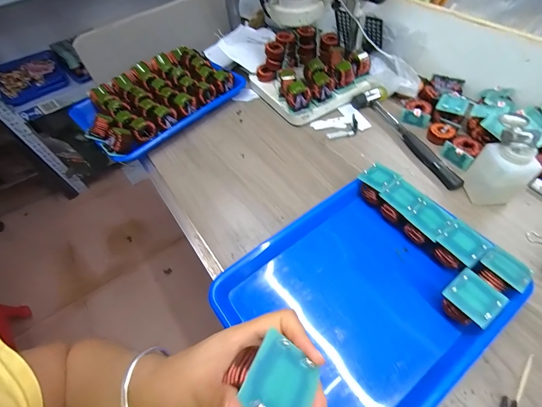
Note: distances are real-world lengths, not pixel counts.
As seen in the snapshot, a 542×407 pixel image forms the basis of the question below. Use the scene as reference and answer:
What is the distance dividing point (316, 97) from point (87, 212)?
1.584m

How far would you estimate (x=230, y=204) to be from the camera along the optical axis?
476 millimetres

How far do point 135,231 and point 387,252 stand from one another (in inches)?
47.66

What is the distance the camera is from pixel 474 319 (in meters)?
0.300

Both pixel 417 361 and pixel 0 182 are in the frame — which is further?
pixel 0 182

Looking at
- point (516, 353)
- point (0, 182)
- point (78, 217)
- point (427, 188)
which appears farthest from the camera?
point (78, 217)

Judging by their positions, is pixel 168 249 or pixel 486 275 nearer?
pixel 486 275

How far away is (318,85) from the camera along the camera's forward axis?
0.539 m

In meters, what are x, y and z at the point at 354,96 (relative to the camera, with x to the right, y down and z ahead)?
(0.175, -0.226, 0.591)

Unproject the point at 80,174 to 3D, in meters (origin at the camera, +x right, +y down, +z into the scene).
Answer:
(-1.019, -0.157, 1.495)

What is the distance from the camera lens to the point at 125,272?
1.261m

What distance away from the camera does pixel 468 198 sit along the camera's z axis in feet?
1.452

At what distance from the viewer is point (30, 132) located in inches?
50.11

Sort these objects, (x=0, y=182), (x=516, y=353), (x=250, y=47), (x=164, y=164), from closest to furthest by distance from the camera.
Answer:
(x=516, y=353), (x=164, y=164), (x=250, y=47), (x=0, y=182)

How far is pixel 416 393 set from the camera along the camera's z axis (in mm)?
289

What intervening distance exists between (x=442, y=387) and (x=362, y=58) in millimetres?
560

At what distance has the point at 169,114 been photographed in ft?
1.874

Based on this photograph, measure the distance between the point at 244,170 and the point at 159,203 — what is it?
126.9 cm

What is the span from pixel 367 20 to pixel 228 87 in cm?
33.3

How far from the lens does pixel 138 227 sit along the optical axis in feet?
4.318

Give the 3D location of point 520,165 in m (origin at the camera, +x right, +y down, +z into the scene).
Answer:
(0.329, -0.051, 0.369)

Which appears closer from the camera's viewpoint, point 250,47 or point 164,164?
point 164,164

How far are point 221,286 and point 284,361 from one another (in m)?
0.206
